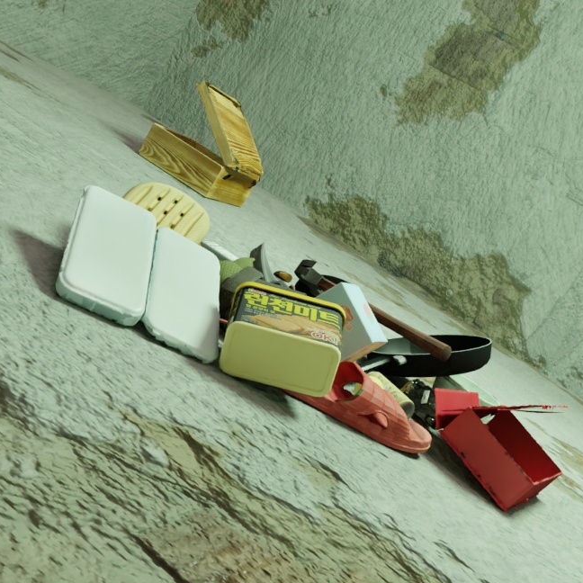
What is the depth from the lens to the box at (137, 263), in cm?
90.6
